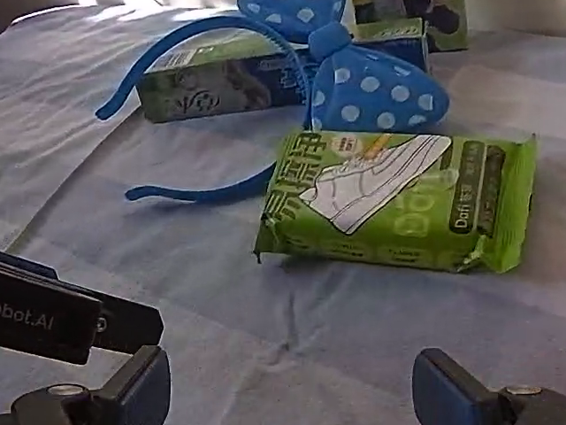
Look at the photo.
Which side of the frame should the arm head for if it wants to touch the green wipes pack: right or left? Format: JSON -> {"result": "right"}
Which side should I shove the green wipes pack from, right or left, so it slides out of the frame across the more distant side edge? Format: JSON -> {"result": "right"}
